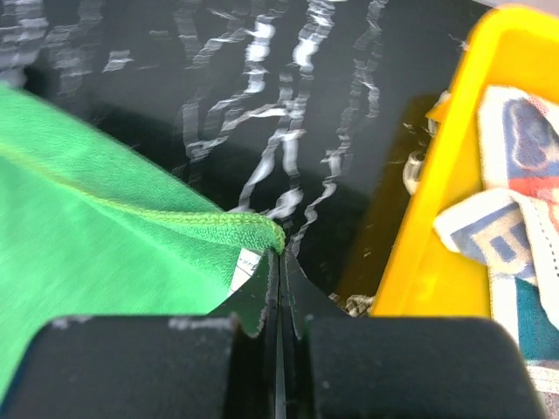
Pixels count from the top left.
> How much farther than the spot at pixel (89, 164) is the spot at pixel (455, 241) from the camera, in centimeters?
about 5.9 cm
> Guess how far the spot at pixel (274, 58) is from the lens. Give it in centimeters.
about 24.0 cm
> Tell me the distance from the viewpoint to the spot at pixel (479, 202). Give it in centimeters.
about 21.8 cm
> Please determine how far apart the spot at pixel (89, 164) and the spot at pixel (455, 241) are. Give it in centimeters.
about 21.7 cm
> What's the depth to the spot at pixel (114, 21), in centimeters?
about 24.4 cm
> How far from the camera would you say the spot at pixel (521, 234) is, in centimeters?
about 21.4 cm
